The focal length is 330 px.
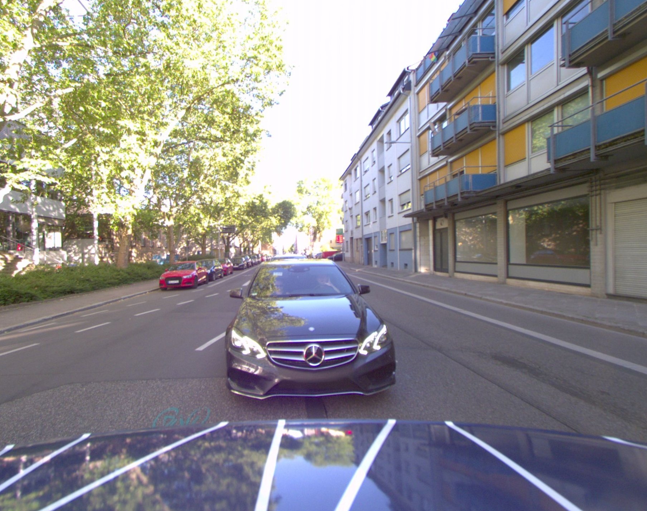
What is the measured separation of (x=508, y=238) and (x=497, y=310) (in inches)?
193

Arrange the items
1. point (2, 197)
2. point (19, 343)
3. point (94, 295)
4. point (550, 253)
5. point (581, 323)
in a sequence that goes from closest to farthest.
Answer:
point (19, 343) → point (581, 323) → point (2, 197) → point (94, 295) → point (550, 253)

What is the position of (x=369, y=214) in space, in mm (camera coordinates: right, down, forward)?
(4552, -4249, 35330)

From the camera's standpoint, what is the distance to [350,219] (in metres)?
44.9

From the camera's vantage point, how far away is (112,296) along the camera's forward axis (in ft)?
43.3

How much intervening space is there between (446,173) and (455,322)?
12336 millimetres

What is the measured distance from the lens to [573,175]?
1003 cm

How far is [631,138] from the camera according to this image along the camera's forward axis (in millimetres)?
7718

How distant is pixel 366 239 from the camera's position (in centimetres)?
3692

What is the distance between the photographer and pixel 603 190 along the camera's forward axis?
9.89m

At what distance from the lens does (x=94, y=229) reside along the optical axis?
34.5 m

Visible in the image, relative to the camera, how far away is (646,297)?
902 cm

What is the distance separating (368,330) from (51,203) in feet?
115

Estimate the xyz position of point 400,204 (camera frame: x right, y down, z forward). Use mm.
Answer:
(5583, -3863, 25562)

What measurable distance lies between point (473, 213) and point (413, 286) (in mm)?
4326

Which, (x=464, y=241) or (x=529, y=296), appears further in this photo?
(x=464, y=241)

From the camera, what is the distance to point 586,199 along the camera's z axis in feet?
34.7

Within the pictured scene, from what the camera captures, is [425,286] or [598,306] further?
[425,286]

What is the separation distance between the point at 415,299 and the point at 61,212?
3314 cm

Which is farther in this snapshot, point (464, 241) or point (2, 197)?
point (464, 241)

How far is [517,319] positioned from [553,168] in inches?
165

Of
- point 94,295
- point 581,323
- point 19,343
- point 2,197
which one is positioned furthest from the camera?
point 94,295

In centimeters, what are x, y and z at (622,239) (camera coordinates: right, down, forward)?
(767, -40, 961)
